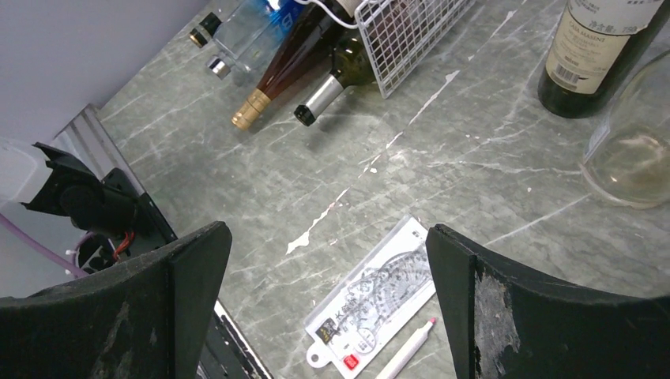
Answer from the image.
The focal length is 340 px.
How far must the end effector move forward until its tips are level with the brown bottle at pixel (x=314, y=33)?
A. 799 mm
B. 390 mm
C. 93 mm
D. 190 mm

B

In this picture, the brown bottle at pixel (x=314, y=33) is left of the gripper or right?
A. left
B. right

A

